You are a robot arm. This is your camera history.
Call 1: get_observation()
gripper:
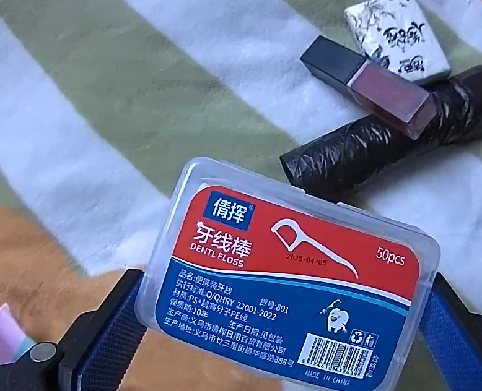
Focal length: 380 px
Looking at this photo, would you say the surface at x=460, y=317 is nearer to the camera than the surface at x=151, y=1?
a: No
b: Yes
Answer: b: Yes
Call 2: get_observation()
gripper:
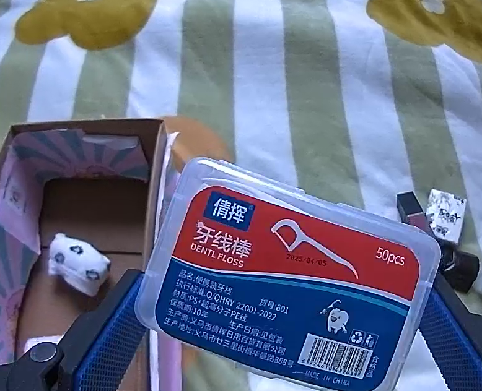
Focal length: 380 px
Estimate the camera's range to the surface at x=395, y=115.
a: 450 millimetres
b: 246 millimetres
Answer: a: 450 millimetres
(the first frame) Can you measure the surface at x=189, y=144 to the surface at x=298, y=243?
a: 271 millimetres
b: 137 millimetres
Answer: b: 137 millimetres
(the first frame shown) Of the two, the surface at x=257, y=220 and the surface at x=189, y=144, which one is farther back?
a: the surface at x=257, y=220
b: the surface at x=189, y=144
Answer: b: the surface at x=189, y=144
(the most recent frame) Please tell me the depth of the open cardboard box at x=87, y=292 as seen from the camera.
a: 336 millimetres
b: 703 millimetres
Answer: a: 336 millimetres
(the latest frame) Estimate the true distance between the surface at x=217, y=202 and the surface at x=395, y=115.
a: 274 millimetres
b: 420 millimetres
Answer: b: 420 millimetres
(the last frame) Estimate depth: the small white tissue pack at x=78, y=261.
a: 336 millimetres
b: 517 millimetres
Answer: a: 336 millimetres
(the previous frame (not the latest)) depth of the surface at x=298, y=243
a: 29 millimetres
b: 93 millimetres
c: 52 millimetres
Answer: b: 93 millimetres
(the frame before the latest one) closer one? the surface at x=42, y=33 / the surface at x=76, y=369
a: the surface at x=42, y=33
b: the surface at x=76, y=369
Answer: b: the surface at x=76, y=369
